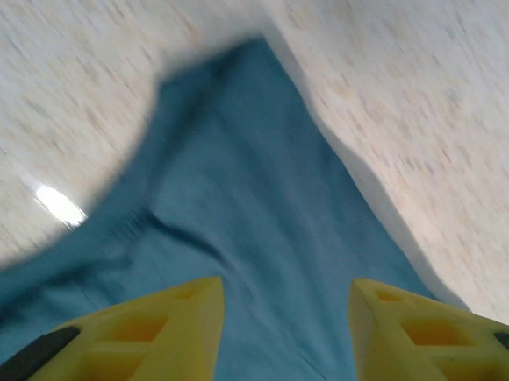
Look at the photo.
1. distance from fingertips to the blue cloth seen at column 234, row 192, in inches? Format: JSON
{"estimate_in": 3}
